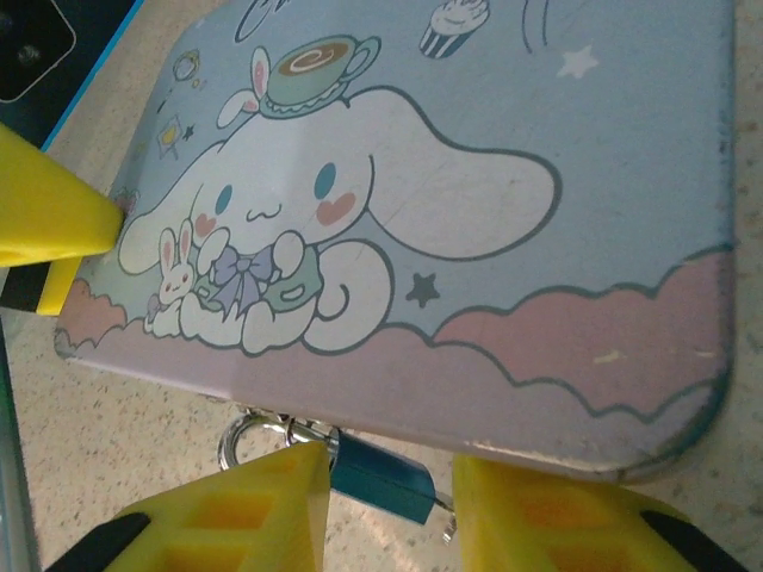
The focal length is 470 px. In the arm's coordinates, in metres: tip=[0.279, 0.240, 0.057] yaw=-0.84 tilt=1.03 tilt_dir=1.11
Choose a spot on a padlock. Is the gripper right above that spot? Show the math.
Padlock: at (384, 476)
Going straight down, the gripper lands at: (440, 473)
Error right in the image: about -0.009 m
Error up in the image: about -0.001 m
Image right, in the arm's axes = (cos(yaw), sin(yaw)) = (cos(-0.84), sin(-0.84)) = (0.667, -0.745)
Image up, in the arm's axes = (-sin(yaw), cos(yaw)) = (0.745, 0.667)
Move = error right * image right + error up * image up = -0.009 * (0.667, -0.745) + (-0.001) * (0.745, 0.667) = (-0.007, 0.006) m
Goal = tip + move = (0.279, 0.240) + (-0.007, 0.006) = (0.272, 0.246) m
Length of the move = sqrt((-0.007)^2 + 0.006^2) = 0.009 m
Lined up (within 0.02 m)? 0.009 < 0.02, so yes
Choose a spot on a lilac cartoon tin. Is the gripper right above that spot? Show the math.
Lilac cartoon tin: at (477, 179)
Going straight down, the gripper lands at: (440, 473)
Error right in the image: about 0.033 m
Error up in the image: about 0.037 m
Image right, in the arm's axes = (cos(yaw), sin(yaw)) = (cos(-0.84), sin(-0.84)) = (0.667, -0.745)
Image up, in the arm's axes = (-sin(yaw), cos(yaw)) = (0.745, 0.667)
Move = error right * image right + error up * image up = 0.033 * (0.667, -0.745) + 0.037 * (0.745, 0.667) = (0.050, 0.000) m
Goal = tip + move = (0.279, 0.240) + (0.050, 0.000) = (0.329, 0.240) m
Length of the move = sqrt(0.050^2 + 0.000^2) = 0.050 m
Lined up (within 0.02 m)? 0.050 >= 0.02, so no
